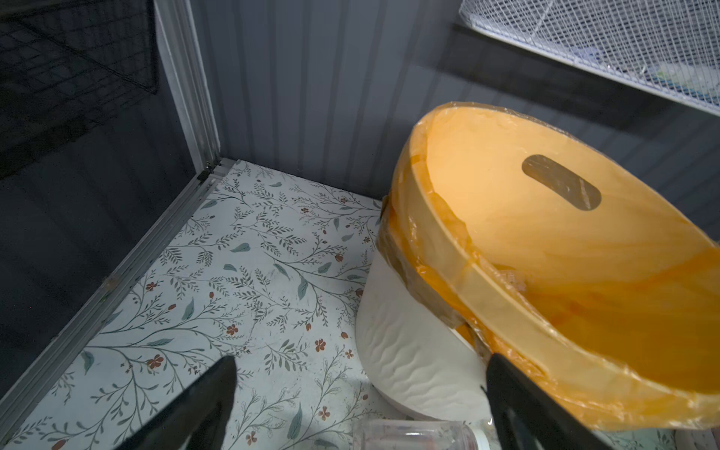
please estimate depth for the spot at <287, 24>
Give it in cm.
Close to 40.7 cm.
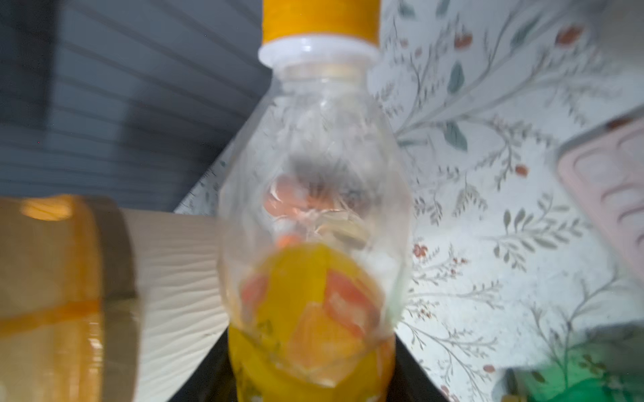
please estimate depth for the spot at <435, 74>
Give it in cm.
Close to 24.0 cm.
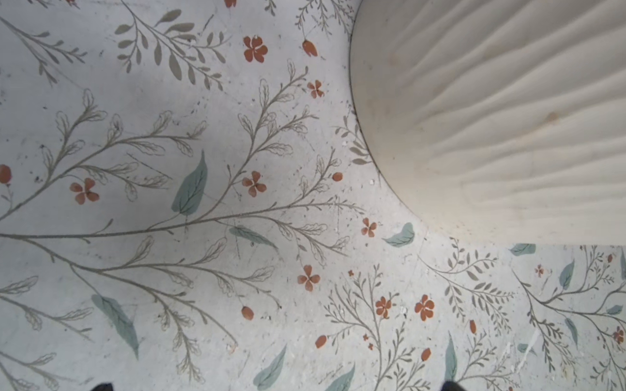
please estimate depth for the spot at <436, 75>
Give it in cm.
Close to 16.5 cm.
